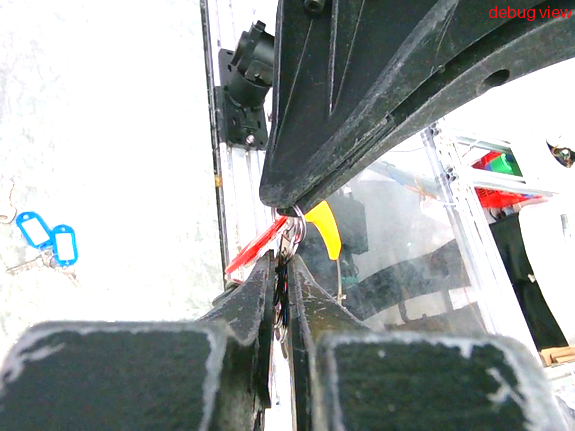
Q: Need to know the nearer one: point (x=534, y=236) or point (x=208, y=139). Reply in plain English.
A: In the depth comparison of point (x=534, y=236) and point (x=208, y=139), the closer one is point (x=208, y=139).
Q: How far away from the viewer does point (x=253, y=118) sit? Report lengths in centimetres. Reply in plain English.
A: The distance between the camera and point (x=253, y=118) comes out to 56.6 cm.
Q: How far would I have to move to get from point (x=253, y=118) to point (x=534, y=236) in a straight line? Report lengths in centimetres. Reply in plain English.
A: Taking depth into account, point (x=253, y=118) and point (x=534, y=236) are 77.5 cm apart.
